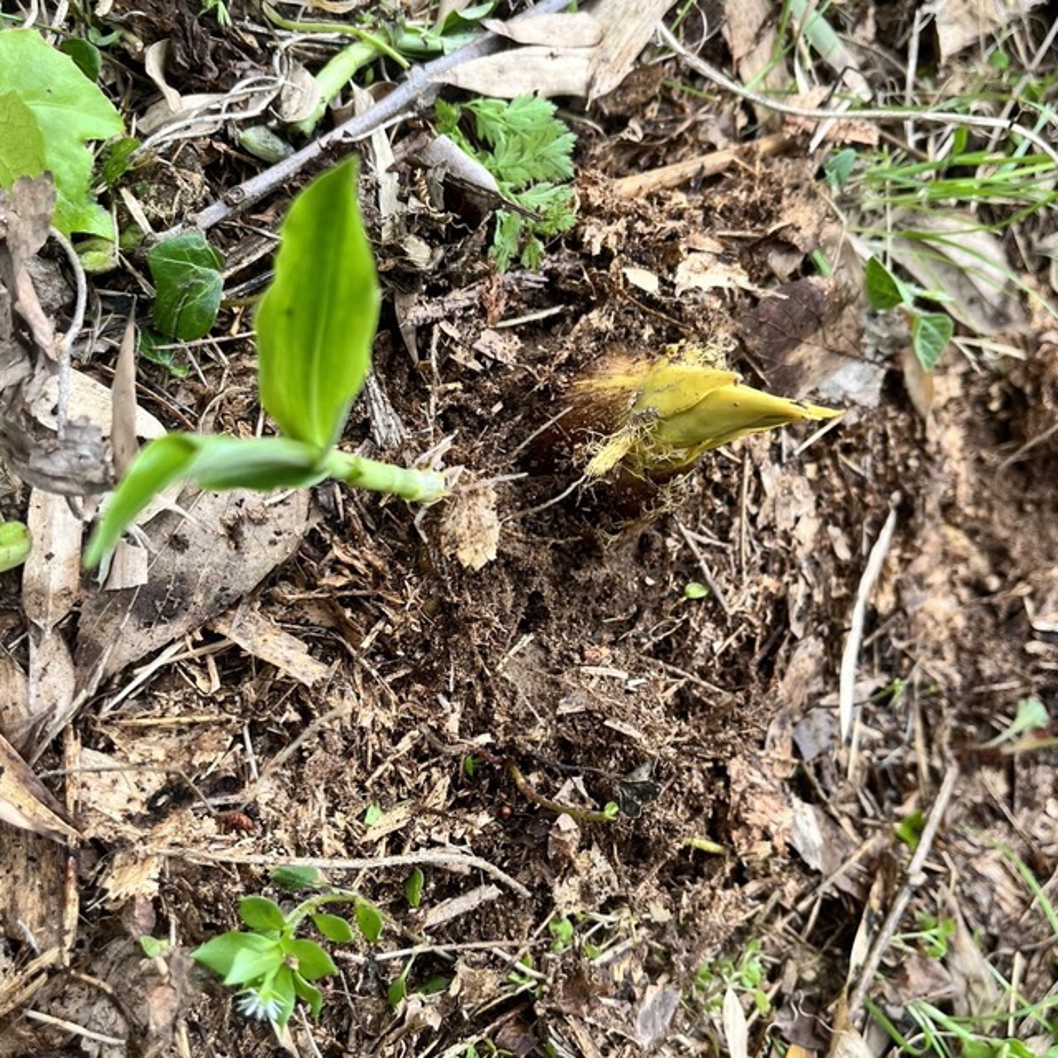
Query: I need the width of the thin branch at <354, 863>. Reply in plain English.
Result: About 0.1 in, judging by the image.
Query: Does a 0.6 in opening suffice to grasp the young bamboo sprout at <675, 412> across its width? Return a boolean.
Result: False
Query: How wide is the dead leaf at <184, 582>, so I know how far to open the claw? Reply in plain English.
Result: 1.2 in or so.
